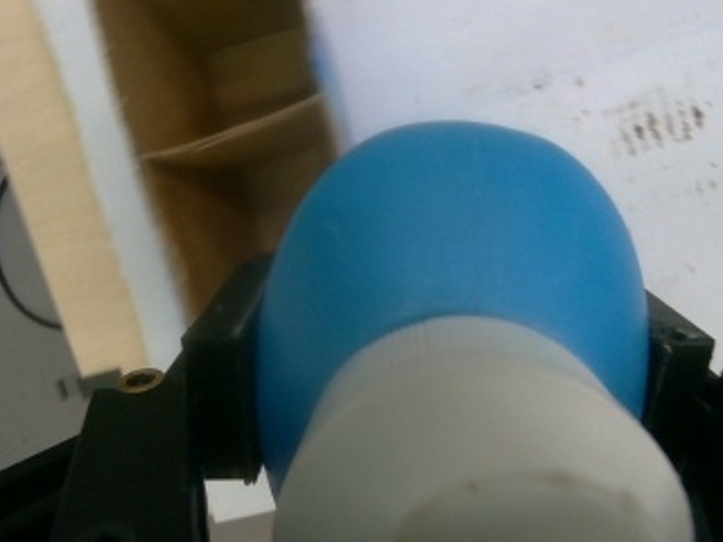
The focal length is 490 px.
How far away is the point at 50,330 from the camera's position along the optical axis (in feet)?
3.858

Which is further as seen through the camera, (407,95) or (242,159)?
(407,95)

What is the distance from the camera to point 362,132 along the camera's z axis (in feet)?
1.284

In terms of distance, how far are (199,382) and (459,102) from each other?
1.170 feet

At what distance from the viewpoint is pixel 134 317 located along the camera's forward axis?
0.447 metres

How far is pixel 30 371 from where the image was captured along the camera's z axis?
119.5cm

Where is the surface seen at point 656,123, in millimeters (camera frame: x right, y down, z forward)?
(229, -115, 373)

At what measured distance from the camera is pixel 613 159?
0.379 metres

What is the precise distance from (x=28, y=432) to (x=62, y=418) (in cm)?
9.8

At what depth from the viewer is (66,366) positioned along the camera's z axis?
118.5 cm

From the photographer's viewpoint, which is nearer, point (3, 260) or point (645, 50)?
point (645, 50)

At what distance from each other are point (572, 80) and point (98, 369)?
1.578 ft

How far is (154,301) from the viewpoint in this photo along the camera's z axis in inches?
17.19

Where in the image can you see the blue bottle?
(448, 247)

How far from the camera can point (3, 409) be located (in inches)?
47.88

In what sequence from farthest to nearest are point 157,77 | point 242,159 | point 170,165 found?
point 242,159 > point 157,77 > point 170,165

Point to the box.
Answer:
(222, 125)

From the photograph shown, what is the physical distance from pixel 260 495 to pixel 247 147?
32.0 cm

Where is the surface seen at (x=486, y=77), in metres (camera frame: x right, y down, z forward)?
(0.098, -0.150, 0.379)
